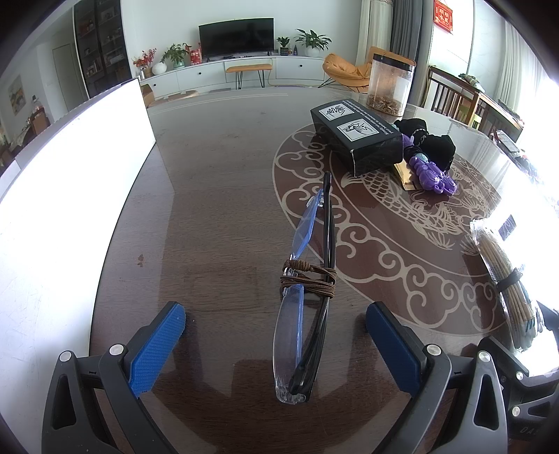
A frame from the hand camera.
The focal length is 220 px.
[INFO] extra camera distance pixel (247,86) compared to the table at (217,210) (millimetres): 1966
[INFO] farther from camera (pixel (343,193) vs pixel (244,67)): pixel (244,67)
[INFO] depth reading for pixel (120,149) (millimetres): 160
[INFO] farther from viewpoint pixel (381,294) vs pixel (262,407): pixel (381,294)
[INFO] pixel (259,234) depth (millimetres): 150
[INFO] line length pixel (259,234) to the table at (217,210) (millimetres): 43
